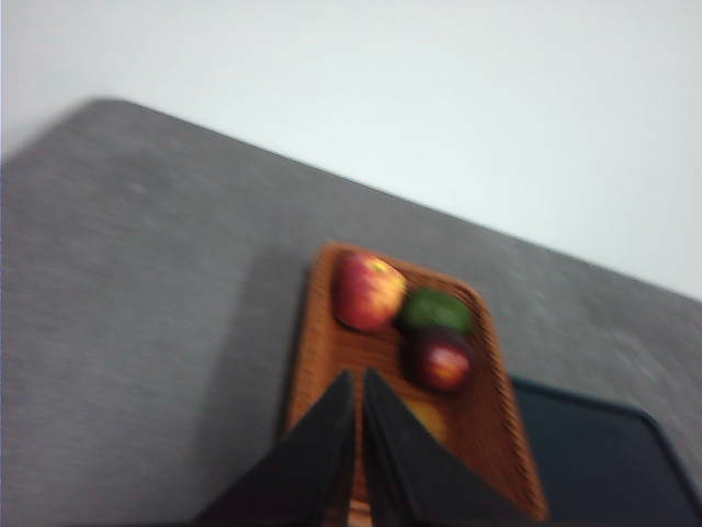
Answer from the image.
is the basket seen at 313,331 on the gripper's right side Nope.
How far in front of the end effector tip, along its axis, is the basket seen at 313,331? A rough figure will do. 26 cm in the pointing direction.
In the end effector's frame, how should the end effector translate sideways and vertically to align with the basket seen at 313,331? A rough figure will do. Go 4 cm to the left and 12 cm down.
